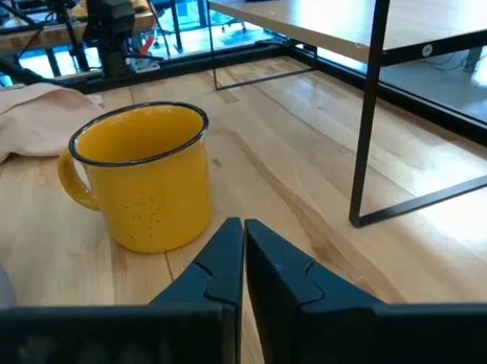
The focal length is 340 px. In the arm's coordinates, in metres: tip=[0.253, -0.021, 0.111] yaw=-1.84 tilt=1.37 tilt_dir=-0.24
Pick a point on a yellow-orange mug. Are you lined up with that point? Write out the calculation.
Yellow-orange mug: pixel (141, 176)
Spot straight below the gripper: below the picture
Offset right in the picture ≈ -0.072 m
Offset up in the picture ≈ 0.121 m
Picture right, in the arm's axes = (cos(yaw), sin(yaw)) = (cos(-1.84), sin(-1.84)) = (-0.266, -0.964)
Picture up, in the arm's axes = (-sin(yaw), cos(yaw)) = (0.964, -0.266)
Move = offset right × picture right + offset up × picture up = -0.072 × (-0.266, -0.964) + 0.121 × (0.964, -0.266) = (0.136, 0.037) m
Target = tip + move = (0.253, -0.021) + (0.136, 0.037) = (0.389, 0.016) m
Distance to move = √(0.136² + 0.037²) = 0.141 m
Lined up (within 0.02 m)? 0.141 ≥ 0.02, so no
